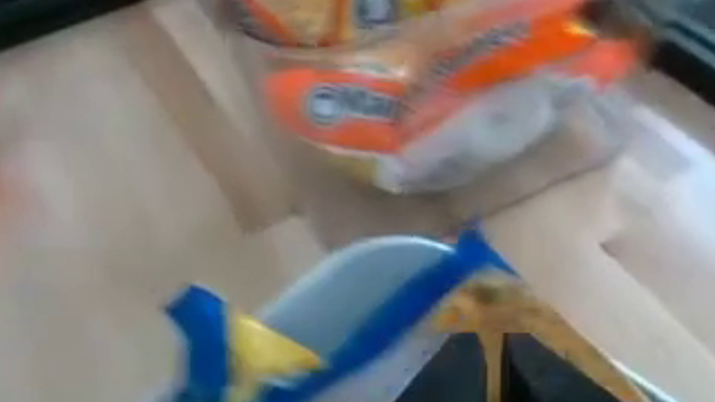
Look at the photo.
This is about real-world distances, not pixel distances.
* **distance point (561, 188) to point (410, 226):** 66 millimeters
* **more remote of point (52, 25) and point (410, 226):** Point (52, 25)
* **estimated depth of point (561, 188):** 298 millimeters
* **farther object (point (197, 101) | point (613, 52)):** Point (197, 101)
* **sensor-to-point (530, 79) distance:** 248 millimeters
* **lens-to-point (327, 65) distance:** 259 millimeters
